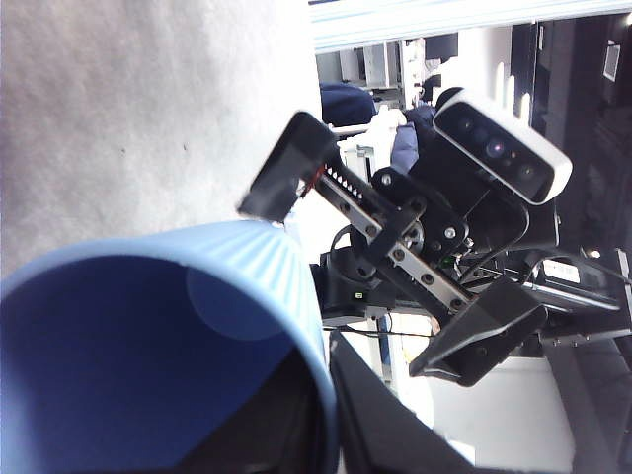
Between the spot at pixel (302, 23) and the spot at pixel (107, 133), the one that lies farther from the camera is the spot at pixel (302, 23).
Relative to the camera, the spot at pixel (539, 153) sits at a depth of 21.7 cm.
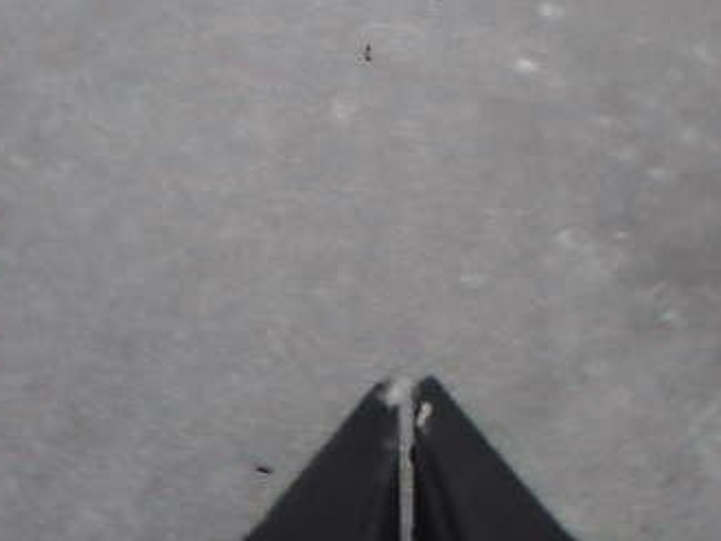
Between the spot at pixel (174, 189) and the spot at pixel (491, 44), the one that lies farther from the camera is the spot at pixel (491, 44).
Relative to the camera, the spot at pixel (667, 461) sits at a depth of 28.8 cm.
